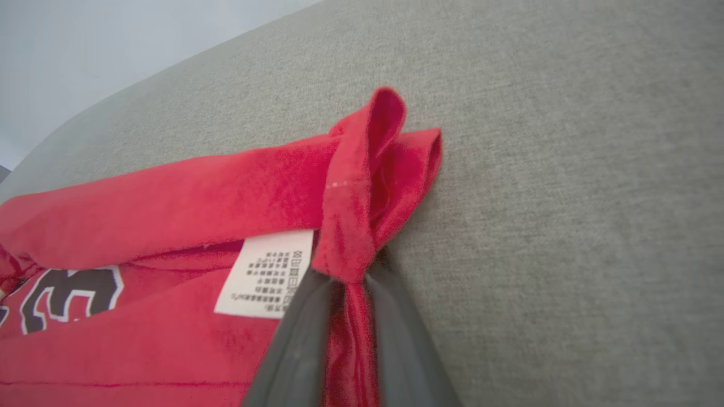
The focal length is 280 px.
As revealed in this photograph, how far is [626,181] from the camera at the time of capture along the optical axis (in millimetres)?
80

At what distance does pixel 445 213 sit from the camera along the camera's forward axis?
3.68 inches

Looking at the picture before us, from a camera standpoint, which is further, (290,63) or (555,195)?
(290,63)

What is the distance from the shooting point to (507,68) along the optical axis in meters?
0.12

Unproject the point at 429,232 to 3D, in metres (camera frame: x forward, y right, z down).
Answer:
(0.092, 0.022, 0.002)

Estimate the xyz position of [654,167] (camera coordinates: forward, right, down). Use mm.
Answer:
(79, 87, -18)

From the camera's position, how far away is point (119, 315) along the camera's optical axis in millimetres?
109

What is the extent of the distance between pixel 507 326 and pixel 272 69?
206mm

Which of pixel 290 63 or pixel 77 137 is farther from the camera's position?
pixel 77 137

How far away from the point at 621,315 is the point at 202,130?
218mm

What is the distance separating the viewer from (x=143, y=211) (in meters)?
0.13

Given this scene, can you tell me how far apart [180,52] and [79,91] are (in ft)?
1.00

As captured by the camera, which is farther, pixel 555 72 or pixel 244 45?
pixel 244 45

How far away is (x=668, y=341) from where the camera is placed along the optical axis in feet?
0.20

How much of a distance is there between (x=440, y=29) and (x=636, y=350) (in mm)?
162

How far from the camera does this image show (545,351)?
6.9 cm

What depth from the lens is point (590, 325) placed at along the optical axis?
2.67 inches
